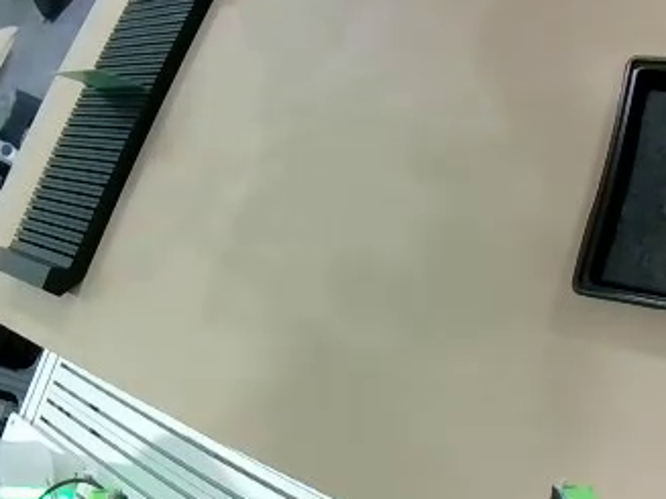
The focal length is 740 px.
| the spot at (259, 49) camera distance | 32.5in |
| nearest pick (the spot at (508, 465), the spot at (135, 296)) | the spot at (508, 465) |
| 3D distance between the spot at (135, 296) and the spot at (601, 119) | 20.3in |
